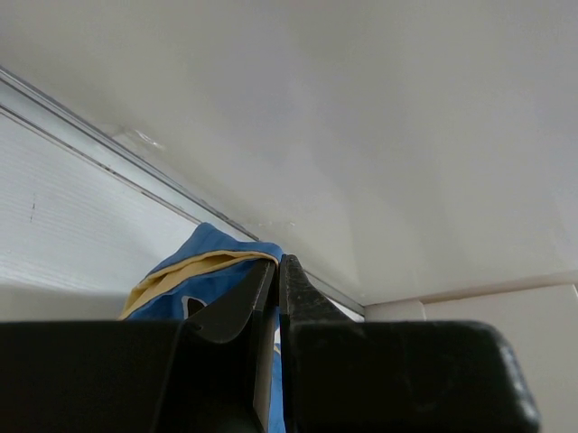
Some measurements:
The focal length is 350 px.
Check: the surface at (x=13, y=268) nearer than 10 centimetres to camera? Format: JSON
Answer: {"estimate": false}
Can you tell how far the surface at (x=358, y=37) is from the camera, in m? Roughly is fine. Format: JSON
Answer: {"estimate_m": 0.27}
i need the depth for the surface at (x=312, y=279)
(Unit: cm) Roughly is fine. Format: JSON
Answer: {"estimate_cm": 73}
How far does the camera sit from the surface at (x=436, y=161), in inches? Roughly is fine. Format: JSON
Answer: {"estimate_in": 16}
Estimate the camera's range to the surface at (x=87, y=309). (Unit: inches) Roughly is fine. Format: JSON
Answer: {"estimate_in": 12}
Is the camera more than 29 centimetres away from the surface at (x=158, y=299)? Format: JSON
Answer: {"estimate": false}
